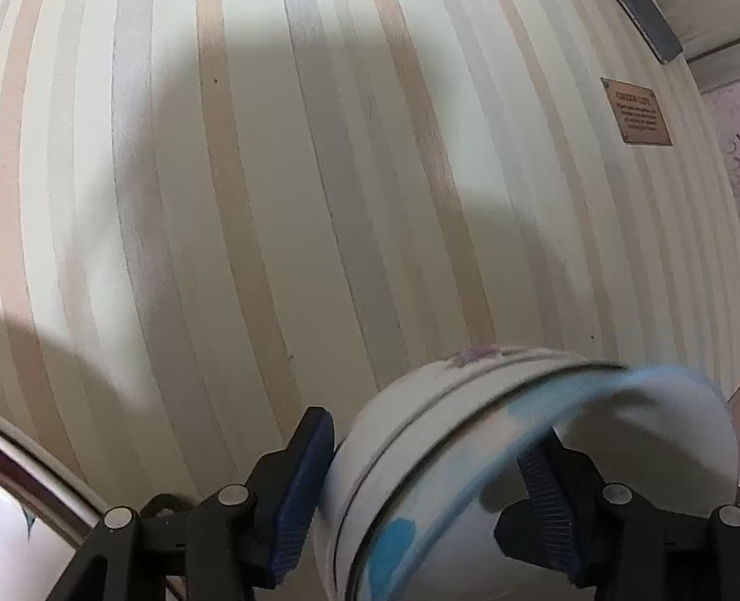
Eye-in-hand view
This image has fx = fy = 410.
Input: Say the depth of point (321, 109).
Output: ~15.5 centimeters.
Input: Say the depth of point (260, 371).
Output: ~14.5 centimeters.
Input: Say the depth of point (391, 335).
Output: ~16.1 centimeters.
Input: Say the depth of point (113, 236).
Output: ~12.8 centimeters.
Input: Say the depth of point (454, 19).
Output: ~17.8 centimeters.
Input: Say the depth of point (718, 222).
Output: ~25.9 centimeters.
